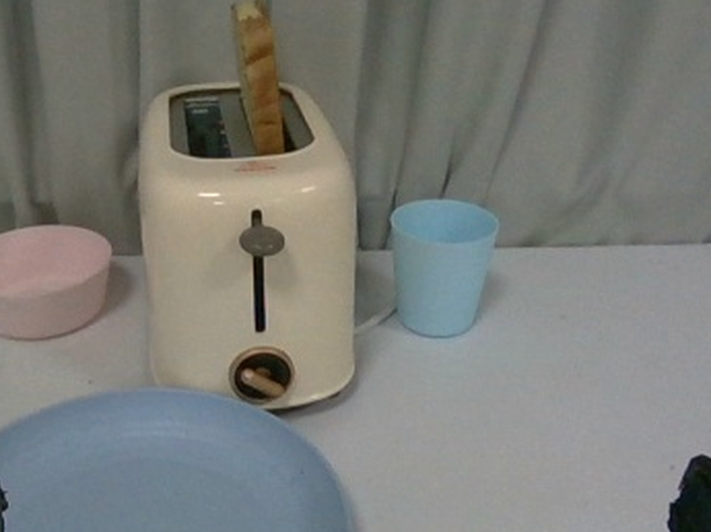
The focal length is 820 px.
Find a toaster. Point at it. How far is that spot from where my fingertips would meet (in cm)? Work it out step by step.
Where the fingertips would meet: pixel (304, 487), depth ~ 10.0 cm
Toaster: pixel (250, 236), depth ~ 44.8 cm
Forward = object depth - fingertip depth = 44.8 - 10.0 = 34.8 cm
Right of the fingertips ~ -0.2 cm
Down from the fingertips ~ -5.9 cm
Straight-line distance = sqrt(forward**2 + right**2 + down**2) = sqrt(34.8**2 + (-0.2)**2 + (-5.9)**2) = 35.3 cm
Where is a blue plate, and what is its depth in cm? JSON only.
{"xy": [182, 530], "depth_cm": 44.1}
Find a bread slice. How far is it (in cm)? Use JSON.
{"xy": [254, 36], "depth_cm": 49.8}
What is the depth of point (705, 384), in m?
0.553
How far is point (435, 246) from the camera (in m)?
0.564
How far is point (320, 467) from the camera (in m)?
0.456
